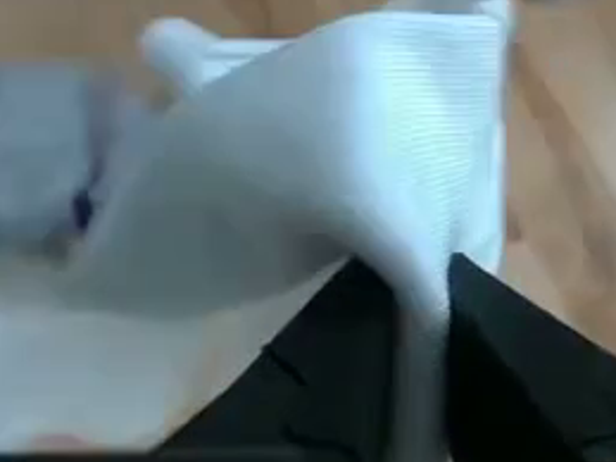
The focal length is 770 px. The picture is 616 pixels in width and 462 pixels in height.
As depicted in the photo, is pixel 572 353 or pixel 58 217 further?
pixel 58 217

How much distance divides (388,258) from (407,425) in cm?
2.0

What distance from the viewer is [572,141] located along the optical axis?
35.6 cm

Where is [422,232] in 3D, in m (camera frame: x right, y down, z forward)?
(0.015, 0.000, 0.099)

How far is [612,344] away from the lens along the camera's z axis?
0.33 metres

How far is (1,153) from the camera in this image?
0.28 m

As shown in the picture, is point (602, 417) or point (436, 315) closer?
point (602, 417)

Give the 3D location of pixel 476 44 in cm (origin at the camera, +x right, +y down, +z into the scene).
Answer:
(2.7, -3.0, 12.3)

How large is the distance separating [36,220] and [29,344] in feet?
0.13

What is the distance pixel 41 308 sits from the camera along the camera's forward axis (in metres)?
0.25

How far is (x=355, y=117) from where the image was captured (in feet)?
0.35

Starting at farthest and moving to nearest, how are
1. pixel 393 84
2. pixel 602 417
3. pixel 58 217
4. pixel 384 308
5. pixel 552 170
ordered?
1. pixel 552 170
2. pixel 58 217
3. pixel 393 84
4. pixel 384 308
5. pixel 602 417

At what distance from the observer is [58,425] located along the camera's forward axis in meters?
0.25

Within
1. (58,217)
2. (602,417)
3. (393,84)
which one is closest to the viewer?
(602,417)

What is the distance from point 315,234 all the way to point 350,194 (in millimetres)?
12

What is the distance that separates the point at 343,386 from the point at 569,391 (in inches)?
0.77

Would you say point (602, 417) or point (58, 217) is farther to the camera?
point (58, 217)

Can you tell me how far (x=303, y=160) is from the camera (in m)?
0.11

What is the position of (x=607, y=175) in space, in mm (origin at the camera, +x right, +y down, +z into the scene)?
(140, -26, 356)

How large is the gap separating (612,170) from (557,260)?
57 mm

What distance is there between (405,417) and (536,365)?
26 millimetres

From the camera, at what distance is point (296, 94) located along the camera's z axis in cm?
11.2

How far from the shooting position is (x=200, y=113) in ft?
0.41
